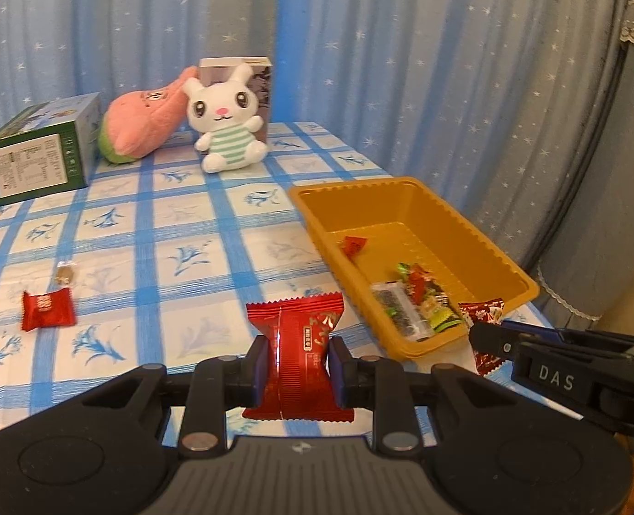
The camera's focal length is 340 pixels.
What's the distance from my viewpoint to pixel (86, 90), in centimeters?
Depth: 69.6 centimeters.
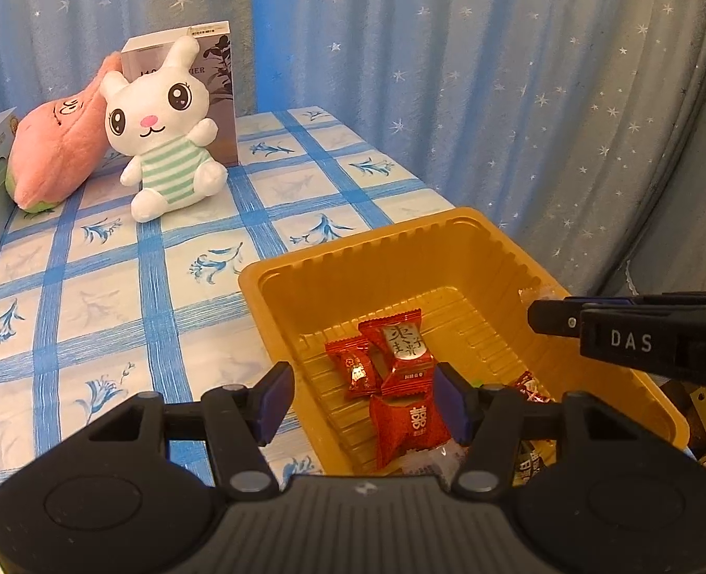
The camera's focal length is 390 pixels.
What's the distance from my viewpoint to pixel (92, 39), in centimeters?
Depth: 47.8 centimeters.
